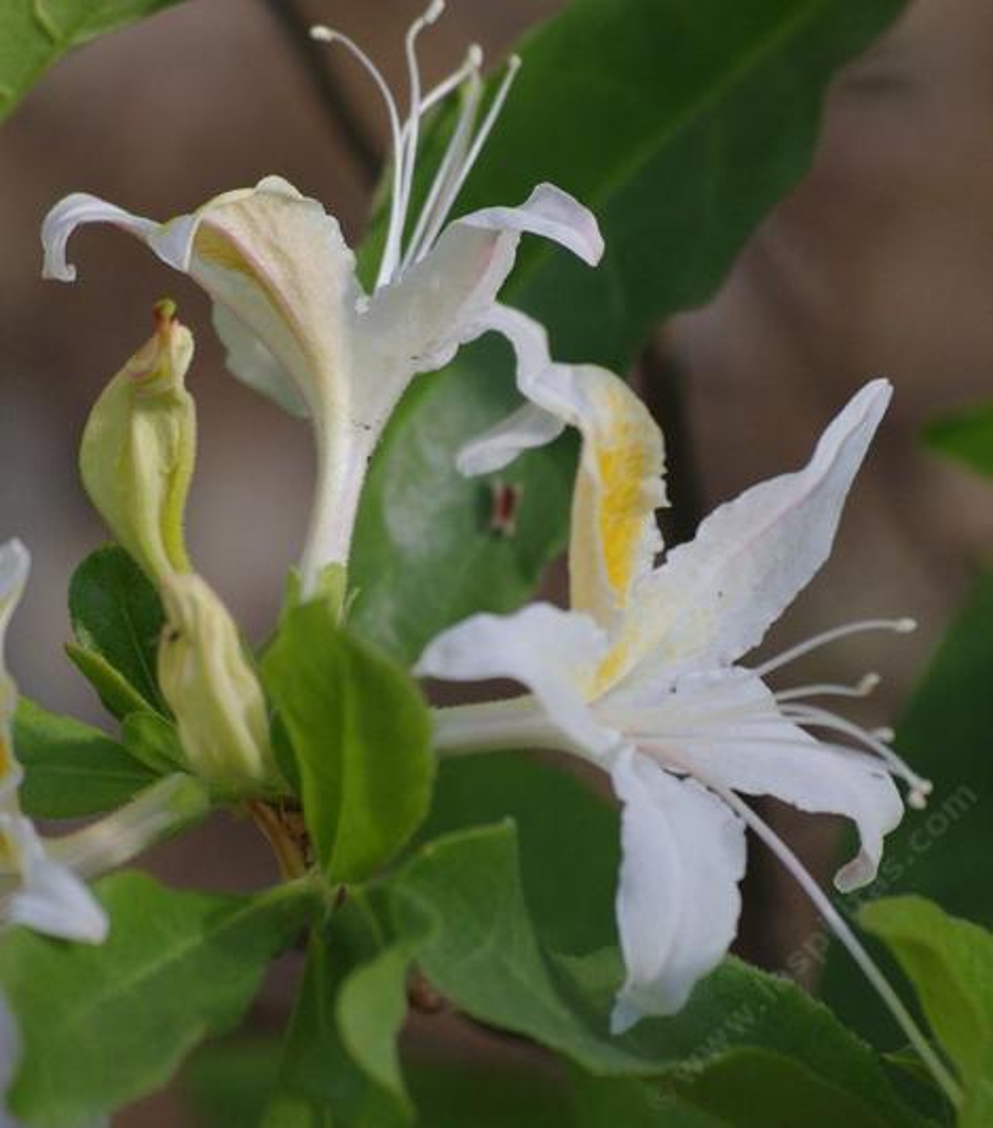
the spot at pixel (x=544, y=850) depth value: 356 mm
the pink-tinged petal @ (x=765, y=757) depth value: 264 mm
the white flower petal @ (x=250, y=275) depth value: 274 mm
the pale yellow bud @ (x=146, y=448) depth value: 264 mm
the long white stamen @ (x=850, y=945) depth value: 256 mm
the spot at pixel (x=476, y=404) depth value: 340 mm
